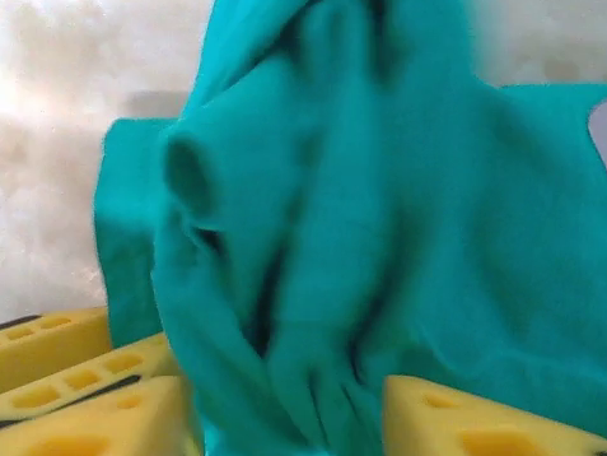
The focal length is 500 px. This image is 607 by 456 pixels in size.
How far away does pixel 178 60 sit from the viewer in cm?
17.7

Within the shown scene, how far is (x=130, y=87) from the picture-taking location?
0.183m

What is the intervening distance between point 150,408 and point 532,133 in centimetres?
10.0

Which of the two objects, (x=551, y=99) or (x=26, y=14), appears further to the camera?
(x=26, y=14)

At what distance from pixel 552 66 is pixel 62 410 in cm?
15.1

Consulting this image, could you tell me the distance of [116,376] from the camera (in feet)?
0.415

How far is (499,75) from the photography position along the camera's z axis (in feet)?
0.494

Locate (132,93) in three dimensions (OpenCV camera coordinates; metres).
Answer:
(-0.064, -0.050, 0.183)

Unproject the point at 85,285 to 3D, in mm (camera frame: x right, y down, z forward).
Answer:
(-89, 24, 200)

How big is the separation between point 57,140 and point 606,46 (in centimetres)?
19.2

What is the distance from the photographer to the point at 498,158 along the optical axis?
0.388 ft

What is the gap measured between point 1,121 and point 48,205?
4.1 cm

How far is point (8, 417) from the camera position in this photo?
0.107 metres

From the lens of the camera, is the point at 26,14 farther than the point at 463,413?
Yes

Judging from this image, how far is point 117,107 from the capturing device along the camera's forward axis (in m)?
0.185

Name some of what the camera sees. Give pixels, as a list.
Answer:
- t-shirt (318, 194)

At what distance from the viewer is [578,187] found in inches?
4.49

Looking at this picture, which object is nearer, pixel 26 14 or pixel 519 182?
pixel 519 182
